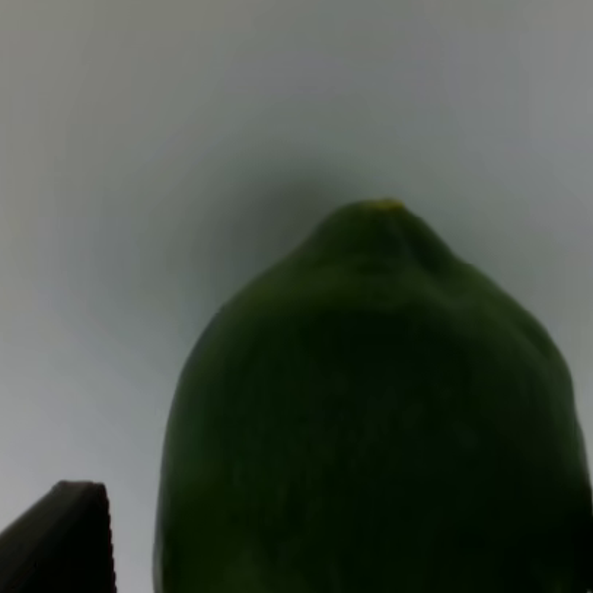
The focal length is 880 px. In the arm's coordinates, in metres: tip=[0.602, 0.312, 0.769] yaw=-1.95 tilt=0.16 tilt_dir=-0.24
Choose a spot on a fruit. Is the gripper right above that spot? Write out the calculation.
Fruit: pixel (375, 448)
Spot straight below the gripper: (348, 426)
Error right in the picture: about 0.003 m
Error up in the picture: about 0.022 m (measured in the arm's xy plane; from this camera angle, the point appears below the landing spot)
Picture right, in the arm's axes = (cos(yaw), sin(yaw)) = (cos(-1.95), sin(-1.95)) = (-0.370, -0.929)
Picture up, in the arm's axes = (-sin(yaw), cos(yaw)) = (0.929, -0.370)
Move = error right * picture right + error up * picture up = 0.003 * (-0.370, -0.929) + 0.022 * (0.929, -0.370) = (0.019, -0.011) m
New position = tip + move = (0.602, 0.312) + (0.019, -0.011) = (0.621, 0.301) m
Distance to move = sqrt(0.019^2 + (-0.011)^2) = 0.022 m
Lined up (within 0.02 m)? 0.022 >= 0.02, so no
